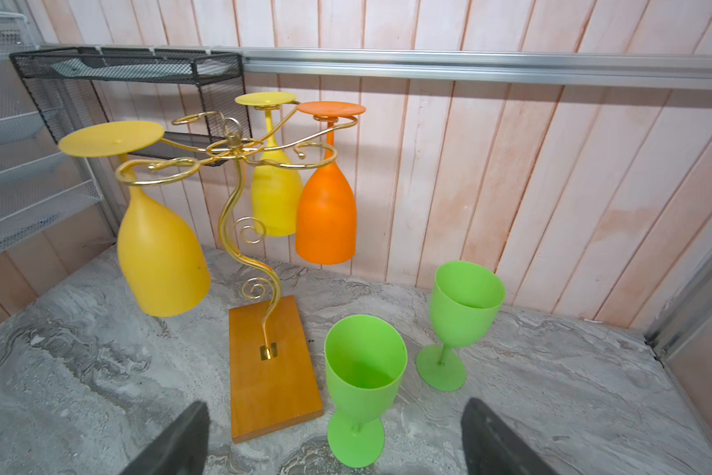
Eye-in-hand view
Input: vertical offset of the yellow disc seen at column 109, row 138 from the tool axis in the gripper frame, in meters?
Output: Up 0.054 m
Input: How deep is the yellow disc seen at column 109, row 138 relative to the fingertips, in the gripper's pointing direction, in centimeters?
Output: 19.8 cm
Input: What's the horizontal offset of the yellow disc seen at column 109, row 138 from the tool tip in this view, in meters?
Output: Left 0.192 m
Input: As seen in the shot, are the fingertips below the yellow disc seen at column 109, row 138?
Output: Yes
